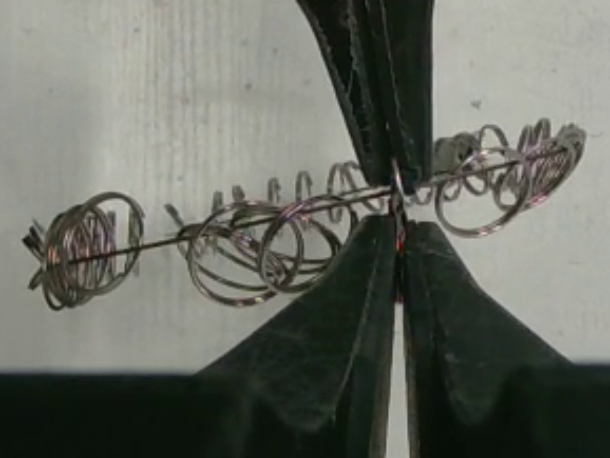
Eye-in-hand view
The estimated depth of pixel (239,146) from the camera is 0.357 m.
The z-distance from the camera to pixel (406,184) is 0.149 m.
The vector from pixel (239,146) to pixel (513,264) has a length of 0.145 m.
Between pixel (556,34) and pixel (535,353), the one lying at greater depth is pixel (556,34).
